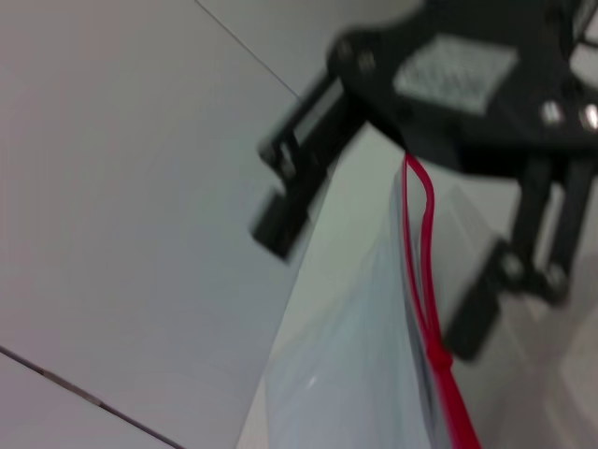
In the comparison between the surface at (544, 318) and the surface at (399, 233), the closer to the camera is the surface at (544, 318).
In the comparison between the surface at (581, 309) and the surface at (206, 238), the closer to the camera is the surface at (581, 309).
In the comparison between the surface at (574, 413) and the surface at (53, 421), the closer to the camera is the surface at (574, 413).
Measured point to point, the surface at (574, 413) and the surface at (581, 309) are 6 centimetres apart.
The distance between the camera and the surface at (591, 296) comes out to 30 centimetres.
